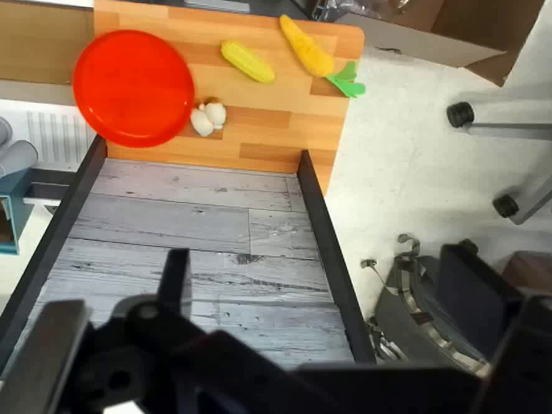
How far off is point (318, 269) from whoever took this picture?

About 0.58 meters from the camera.

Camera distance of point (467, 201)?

I'd estimate 1.50 meters.

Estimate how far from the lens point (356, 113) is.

Its depth is about 1.30 meters.

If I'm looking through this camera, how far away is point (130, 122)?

0.72 meters from the camera.

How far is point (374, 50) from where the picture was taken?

Roughly 1.21 meters.

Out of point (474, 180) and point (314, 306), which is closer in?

Point (314, 306) is closer to the camera.

